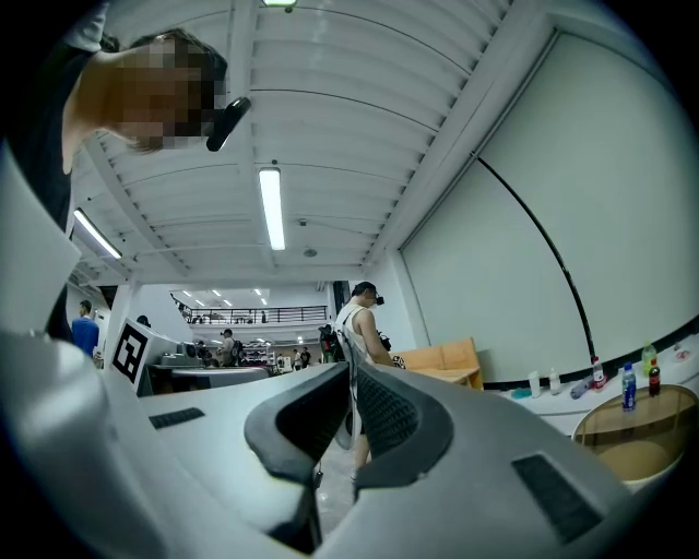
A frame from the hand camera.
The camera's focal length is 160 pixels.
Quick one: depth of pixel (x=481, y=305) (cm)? Roughly 135.1 centimeters from the viewpoint.
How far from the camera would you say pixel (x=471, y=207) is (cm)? Roughly 138.5 centimeters from the viewpoint.
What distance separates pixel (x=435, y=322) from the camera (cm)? Its depth is about 195.2 centimeters.
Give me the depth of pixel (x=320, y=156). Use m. 1.457 meters, roughly.
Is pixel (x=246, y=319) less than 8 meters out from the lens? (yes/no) yes
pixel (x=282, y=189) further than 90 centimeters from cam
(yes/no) yes
